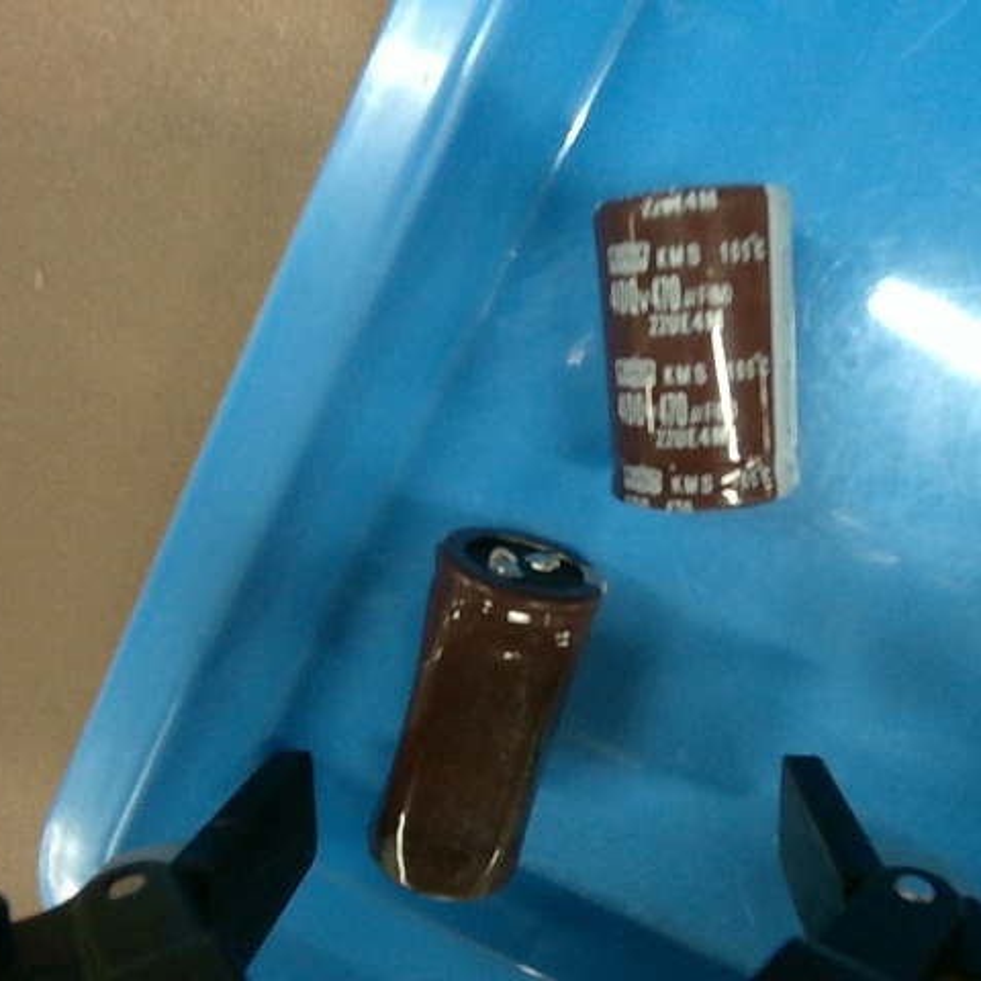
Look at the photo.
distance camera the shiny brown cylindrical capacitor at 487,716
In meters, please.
0.128 meters.
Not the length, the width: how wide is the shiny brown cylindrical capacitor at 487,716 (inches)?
0.9 inches.
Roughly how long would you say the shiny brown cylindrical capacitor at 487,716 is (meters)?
0.065 meters.
